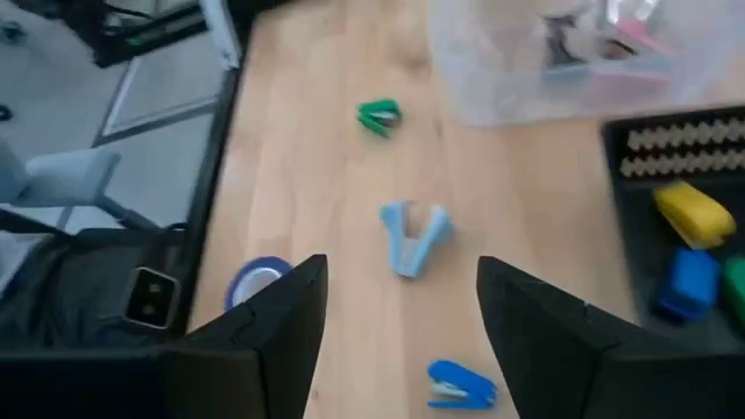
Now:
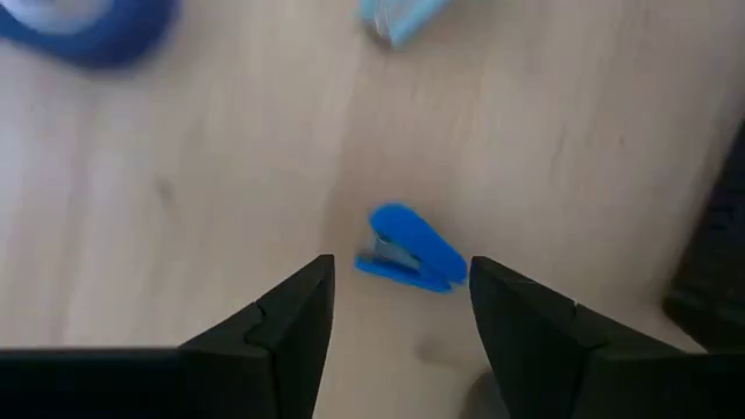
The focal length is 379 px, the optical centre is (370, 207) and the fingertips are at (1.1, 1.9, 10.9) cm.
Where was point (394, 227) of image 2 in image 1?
[444, 373]
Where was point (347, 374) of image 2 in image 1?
out of view
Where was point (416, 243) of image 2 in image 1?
[460, 380]
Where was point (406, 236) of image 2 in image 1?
[453, 377]
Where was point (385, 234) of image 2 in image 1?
[440, 378]
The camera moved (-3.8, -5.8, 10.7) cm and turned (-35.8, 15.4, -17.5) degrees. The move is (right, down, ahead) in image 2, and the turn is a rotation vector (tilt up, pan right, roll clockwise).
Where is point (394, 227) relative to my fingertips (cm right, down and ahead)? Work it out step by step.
In image 1: (444, 373)
Lens distortion: small
With the camera's turn undone = (444, 373) rotated by (35.8, -15.4, 17.5) degrees = (324, 125)
Disparity in y = 125 - 227 = -102 px
Pixels from centre = 125 - 207 = -82 px
Depth = (focal length * move down - pixels from centre * move ahead) / disparity = (379 * (-5.8) - (-82) * 10.7) / (-102) = (-2198.2 - (-877.4)) / (-102) = -1320.8 / (-102) = 12.9 cm
Right of the camera = (x - centre x) * depth / focal length = (394 - 370) * 12.9 / 379 = 0.8 cm
Down from the camera = (y - centre y) * depth / focal length = (227 - 207) * 12.9 / 379 = 0.7 cm
From the fingertips = (right, down, depth) - fingertips = (0.8, 0.7, 12.9) - (1.1, 1.9, 10.9) = (-0.3, -1.2, 2.0) cm
Would the fingertips close on that exact spot? no
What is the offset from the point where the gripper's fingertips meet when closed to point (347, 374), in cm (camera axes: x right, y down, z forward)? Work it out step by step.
In image 1: out of view, so can't triangulate
Depth by eye ≈ 15.2 cm
Right of the camera = (x - centre x) * depth / focal length = (347 - 370) * 15.2 / 379 = -0.9 cm
Down from the camera = (y - centre y) * depth / focal length = (374 - 207) * 15.2 / 379 = 6.7 cm
From the fingertips = (right, down, depth) - fingertips = (-0.9, 6.7, 15.2) - (1.1, 1.9, 10.9) = (-2.0, 4.8, 4.3) cm
Would the fingertips close on that exact spot? no
